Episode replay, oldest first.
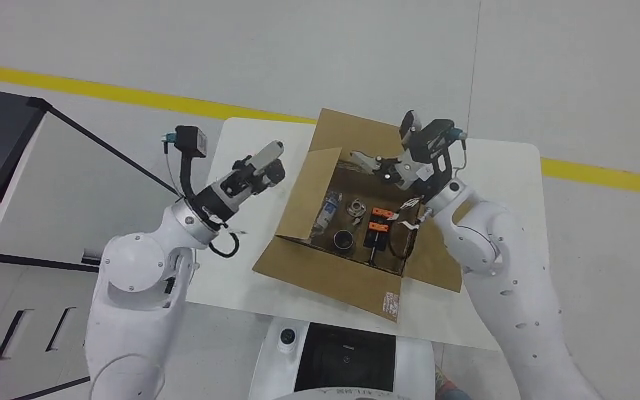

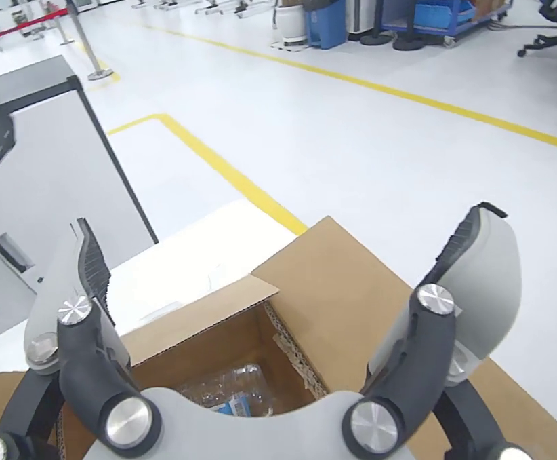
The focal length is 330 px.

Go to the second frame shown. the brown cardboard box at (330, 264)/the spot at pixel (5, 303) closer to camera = brown cardboard box at (330, 264)
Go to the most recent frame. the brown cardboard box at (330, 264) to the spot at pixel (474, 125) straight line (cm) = 205.5
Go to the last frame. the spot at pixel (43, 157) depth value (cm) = 68.5
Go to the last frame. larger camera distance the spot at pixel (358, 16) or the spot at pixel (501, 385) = spot at pixel (358, 16)
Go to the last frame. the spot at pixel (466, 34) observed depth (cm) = 316.3
